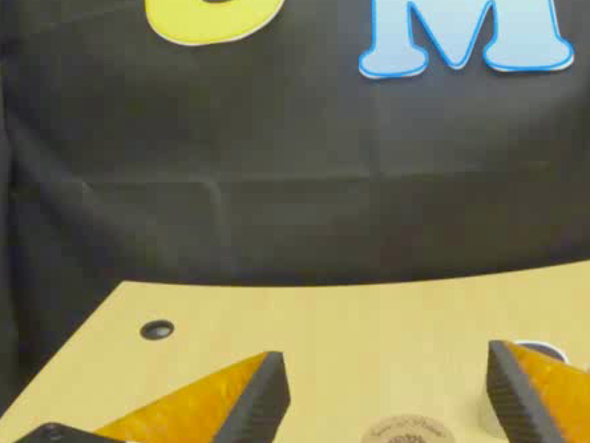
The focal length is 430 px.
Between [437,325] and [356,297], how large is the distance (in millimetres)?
149

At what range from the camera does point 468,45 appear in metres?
0.541

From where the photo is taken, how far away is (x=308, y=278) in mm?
759

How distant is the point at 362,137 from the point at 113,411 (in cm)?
58.6

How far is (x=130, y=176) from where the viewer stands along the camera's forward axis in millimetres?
766

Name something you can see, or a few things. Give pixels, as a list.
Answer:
- cup (544, 351)

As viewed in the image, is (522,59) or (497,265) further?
(497,265)

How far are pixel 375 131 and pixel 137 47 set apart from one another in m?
0.450

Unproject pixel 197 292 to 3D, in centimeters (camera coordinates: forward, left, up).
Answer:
(76.6, 18.3, -15.0)

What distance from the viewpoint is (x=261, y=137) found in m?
0.678

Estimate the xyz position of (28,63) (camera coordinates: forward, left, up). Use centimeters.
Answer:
(72.2, 59.3, 34.0)

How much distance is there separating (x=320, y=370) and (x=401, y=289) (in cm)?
22.1

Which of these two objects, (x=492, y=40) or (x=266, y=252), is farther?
(x=266, y=252)

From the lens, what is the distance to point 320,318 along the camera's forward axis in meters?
0.636

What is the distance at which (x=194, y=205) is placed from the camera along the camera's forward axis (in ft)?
2.474

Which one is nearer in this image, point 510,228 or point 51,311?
point 510,228

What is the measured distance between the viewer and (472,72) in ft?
1.853

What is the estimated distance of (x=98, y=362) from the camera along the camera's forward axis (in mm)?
582
